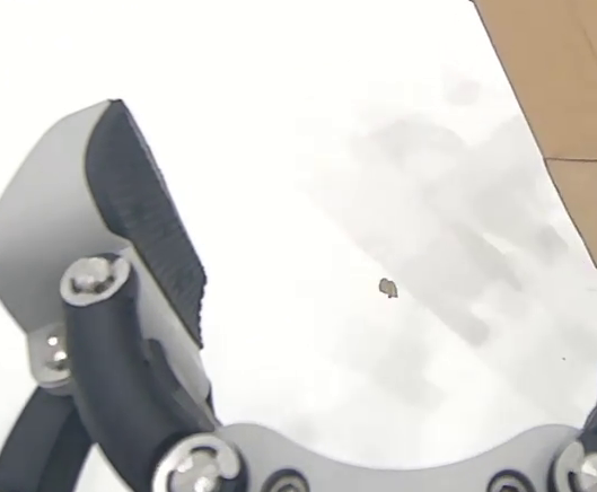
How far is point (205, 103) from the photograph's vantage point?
1.272 ft

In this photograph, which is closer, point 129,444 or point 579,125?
point 129,444

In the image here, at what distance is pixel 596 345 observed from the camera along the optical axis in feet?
1.118

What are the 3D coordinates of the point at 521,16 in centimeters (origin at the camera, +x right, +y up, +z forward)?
(10.5, 10.6, 22.8)

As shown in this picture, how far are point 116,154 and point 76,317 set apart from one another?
3.2cm

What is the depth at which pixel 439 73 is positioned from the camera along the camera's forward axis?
48.5 centimetres

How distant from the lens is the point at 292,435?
0.903 feet

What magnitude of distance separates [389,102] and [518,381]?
23.8 centimetres

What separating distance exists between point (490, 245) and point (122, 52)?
0.300m

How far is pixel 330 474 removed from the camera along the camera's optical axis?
68mm

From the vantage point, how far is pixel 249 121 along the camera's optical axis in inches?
15.27

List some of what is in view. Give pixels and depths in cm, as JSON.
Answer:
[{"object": "carton", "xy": [555, 18], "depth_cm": 23.8}]

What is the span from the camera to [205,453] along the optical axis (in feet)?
0.231

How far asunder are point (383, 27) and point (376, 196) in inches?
8.98

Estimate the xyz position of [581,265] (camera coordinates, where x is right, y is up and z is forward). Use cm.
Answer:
(20.6, -1.8, 38.0)

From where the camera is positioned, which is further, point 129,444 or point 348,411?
point 348,411

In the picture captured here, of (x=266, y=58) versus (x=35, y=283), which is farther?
(x=266, y=58)

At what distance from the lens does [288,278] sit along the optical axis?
322 millimetres
